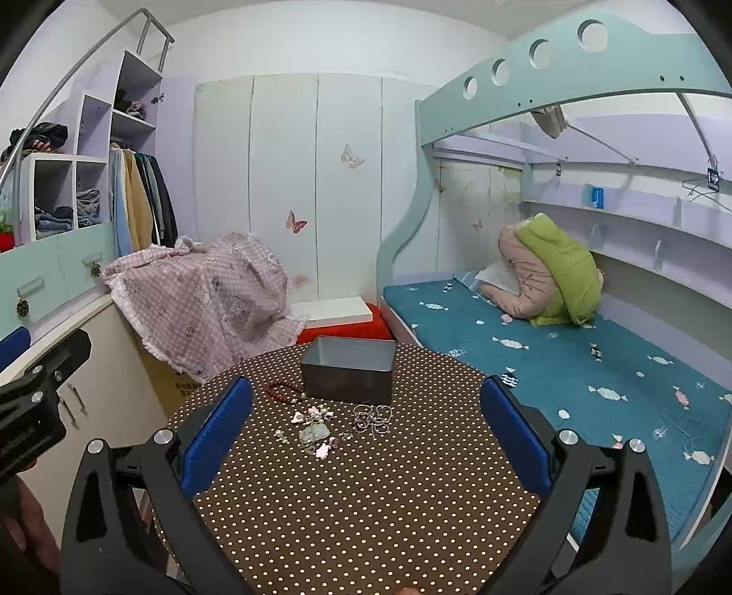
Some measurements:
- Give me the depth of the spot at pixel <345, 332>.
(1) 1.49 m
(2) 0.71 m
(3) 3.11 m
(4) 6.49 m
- 1
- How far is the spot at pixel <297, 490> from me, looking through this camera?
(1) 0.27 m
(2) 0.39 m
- 1
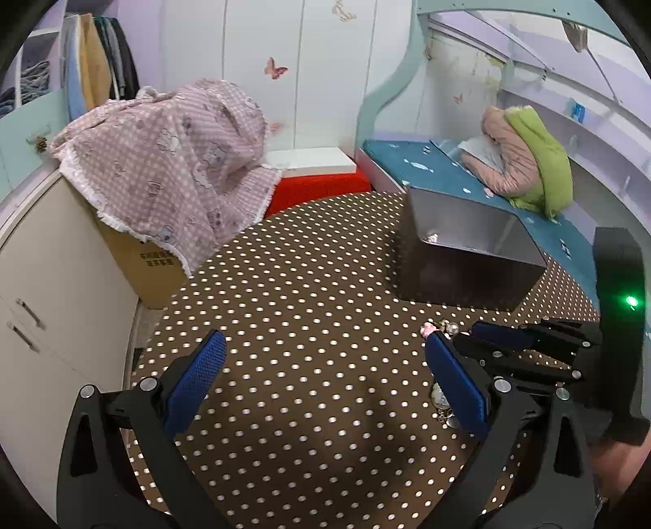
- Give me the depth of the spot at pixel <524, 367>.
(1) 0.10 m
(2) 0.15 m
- 1
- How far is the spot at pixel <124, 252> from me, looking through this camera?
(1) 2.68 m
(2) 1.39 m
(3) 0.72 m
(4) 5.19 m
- 3
